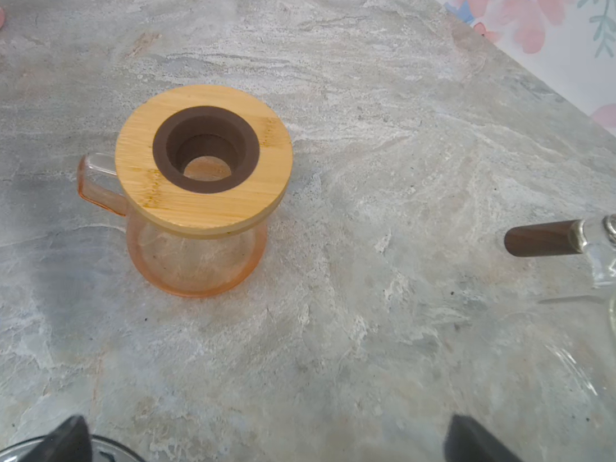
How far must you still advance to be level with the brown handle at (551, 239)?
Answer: The brown handle at (551, 239) is 6.0 inches ahead.
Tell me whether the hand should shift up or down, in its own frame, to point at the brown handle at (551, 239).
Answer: Go down.
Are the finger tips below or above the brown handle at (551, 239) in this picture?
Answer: The finger tips appear below the brown handle at (551, 239) in the picture.
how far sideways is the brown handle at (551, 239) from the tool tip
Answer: Estimate: 7.4 inches right.
